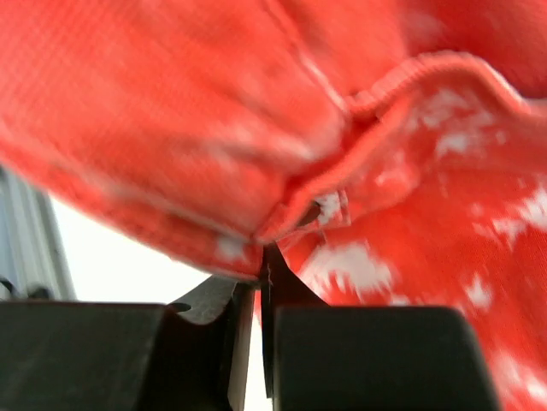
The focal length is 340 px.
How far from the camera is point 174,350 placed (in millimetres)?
48

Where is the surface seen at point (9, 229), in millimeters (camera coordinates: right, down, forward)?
(-346, 25, 434)

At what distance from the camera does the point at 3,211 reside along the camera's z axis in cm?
44.9

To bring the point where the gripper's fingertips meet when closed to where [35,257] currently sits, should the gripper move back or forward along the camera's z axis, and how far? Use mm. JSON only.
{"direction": "forward", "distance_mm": 254}

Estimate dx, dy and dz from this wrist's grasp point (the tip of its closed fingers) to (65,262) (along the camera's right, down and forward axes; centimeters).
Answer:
(-23.5, 4.3, 23.5)

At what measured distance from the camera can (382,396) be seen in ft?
0.10

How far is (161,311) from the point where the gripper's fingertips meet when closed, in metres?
0.11

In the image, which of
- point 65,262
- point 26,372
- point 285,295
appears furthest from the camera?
point 65,262

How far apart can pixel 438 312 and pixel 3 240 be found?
0.54 meters

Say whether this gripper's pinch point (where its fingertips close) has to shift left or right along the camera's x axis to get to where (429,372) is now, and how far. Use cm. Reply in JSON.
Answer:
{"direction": "right", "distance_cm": 2.1}

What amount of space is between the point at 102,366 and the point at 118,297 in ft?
1.14

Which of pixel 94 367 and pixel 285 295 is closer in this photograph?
pixel 94 367

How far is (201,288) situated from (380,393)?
2.71 inches

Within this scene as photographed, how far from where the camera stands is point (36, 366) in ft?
0.10

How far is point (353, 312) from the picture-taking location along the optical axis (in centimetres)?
3.5

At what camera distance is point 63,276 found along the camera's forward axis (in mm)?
379

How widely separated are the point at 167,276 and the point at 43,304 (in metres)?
0.31

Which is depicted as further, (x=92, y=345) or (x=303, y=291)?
(x=303, y=291)

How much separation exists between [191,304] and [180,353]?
0.03m

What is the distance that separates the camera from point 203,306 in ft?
0.26

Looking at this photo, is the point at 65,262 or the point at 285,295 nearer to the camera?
the point at 285,295

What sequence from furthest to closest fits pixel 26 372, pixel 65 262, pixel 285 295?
pixel 65 262 → pixel 285 295 → pixel 26 372

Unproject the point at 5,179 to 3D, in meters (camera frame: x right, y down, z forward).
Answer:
(-0.379, -0.044, 0.467)

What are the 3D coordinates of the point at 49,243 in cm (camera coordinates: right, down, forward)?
(-27.1, 4.0, 40.1)

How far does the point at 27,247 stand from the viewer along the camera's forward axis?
412mm

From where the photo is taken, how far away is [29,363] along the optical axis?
0.03 m

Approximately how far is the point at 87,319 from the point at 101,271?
37.1cm
